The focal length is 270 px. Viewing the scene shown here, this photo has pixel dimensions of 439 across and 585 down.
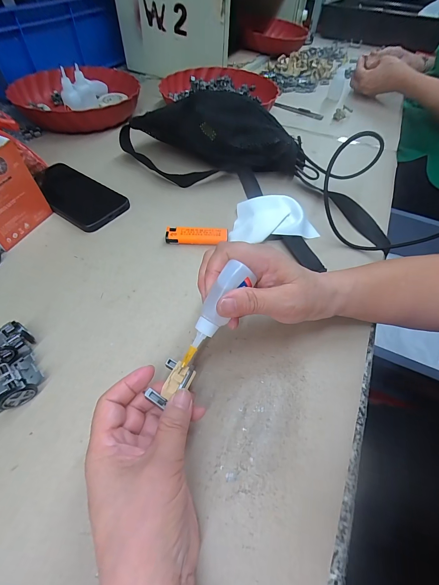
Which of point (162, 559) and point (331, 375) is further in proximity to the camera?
point (331, 375)

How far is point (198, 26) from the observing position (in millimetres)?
630

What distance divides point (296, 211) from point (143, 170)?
0.271m

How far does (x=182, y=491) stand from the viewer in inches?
6.19

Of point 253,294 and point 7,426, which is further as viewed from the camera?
point 7,426

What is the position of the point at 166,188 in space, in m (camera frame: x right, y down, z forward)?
(-0.084, -0.167, 0.437)

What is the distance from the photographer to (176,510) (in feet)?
0.494

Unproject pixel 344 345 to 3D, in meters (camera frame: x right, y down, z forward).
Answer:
(0.127, 0.054, 0.278)

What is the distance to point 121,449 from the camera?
17.3 cm

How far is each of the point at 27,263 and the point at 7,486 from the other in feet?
0.773

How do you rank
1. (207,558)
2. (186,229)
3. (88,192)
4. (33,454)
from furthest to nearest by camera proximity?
(88,192) > (186,229) > (33,454) > (207,558)

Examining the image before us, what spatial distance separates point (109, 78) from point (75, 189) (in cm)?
38.5

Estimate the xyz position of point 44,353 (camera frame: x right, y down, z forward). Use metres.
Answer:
(-0.167, 0.058, 0.262)

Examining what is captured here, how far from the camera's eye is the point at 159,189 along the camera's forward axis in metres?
0.436

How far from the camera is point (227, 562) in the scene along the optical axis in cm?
18.0

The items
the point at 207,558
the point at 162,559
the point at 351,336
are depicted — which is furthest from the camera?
the point at 351,336

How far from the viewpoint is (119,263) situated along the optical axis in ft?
1.102

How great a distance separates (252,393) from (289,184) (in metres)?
0.349

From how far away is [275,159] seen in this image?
42.5 cm

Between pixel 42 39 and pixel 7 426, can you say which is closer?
pixel 7 426

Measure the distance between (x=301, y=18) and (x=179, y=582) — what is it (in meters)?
1.438

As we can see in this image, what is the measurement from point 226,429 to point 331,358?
0.399ft

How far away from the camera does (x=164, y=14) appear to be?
637 millimetres
